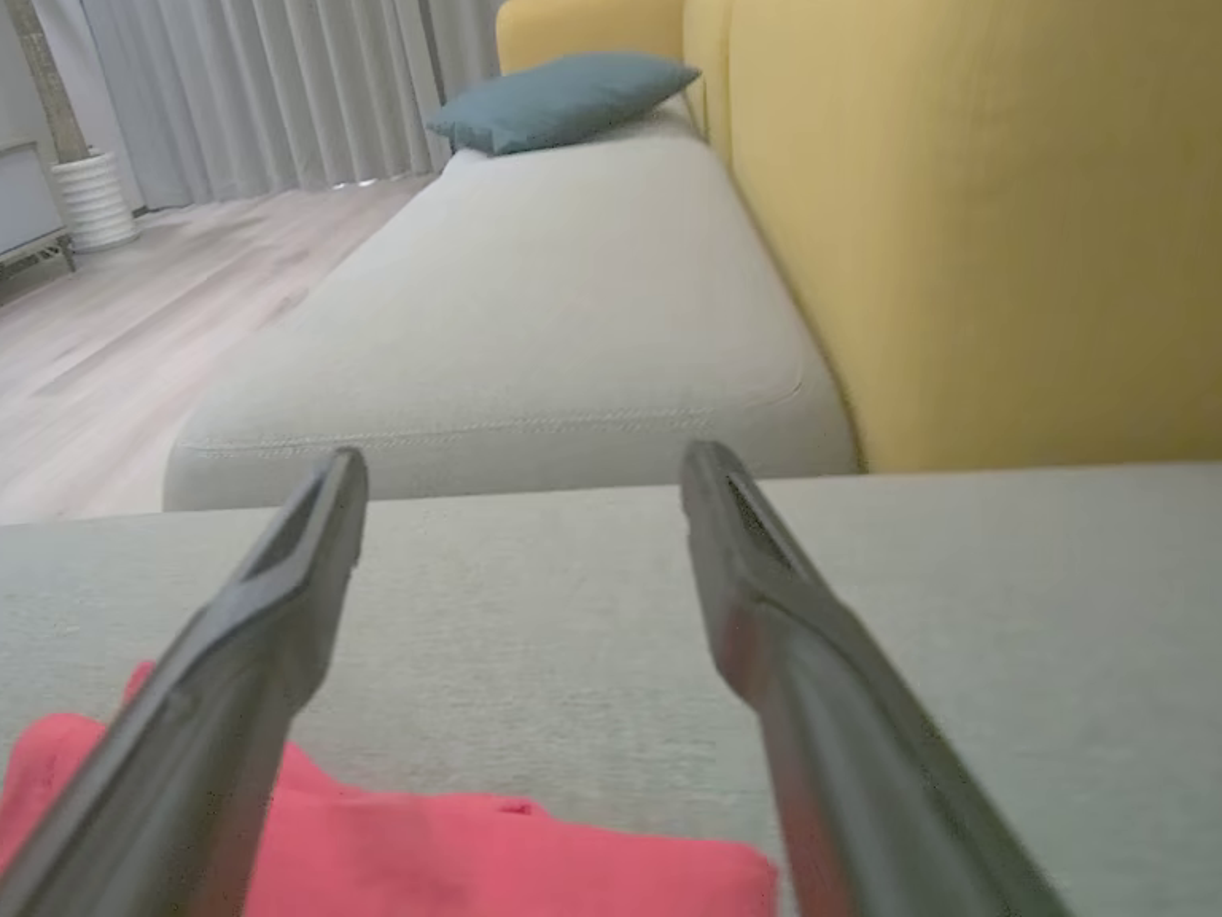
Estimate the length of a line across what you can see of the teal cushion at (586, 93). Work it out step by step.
Actual span: about 51.9 cm
Edge pixels: (447, 138), (679, 64)
Span in pixels = sqrt((679 - 447)^2 + (138 - 64)^2) = 244 px
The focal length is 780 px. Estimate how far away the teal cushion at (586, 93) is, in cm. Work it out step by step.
Depth = focal length * actual span / span in pixels = 780 * 51.9 / 244 = 165.9 cm
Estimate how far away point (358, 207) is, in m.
3.203
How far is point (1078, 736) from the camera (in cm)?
23.5
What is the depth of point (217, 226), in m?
3.352
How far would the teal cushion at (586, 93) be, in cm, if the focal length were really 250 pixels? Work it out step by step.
Depth = focal length * actual span / span in pixels = 250 * 51.9 / 244 = 53.2 cm
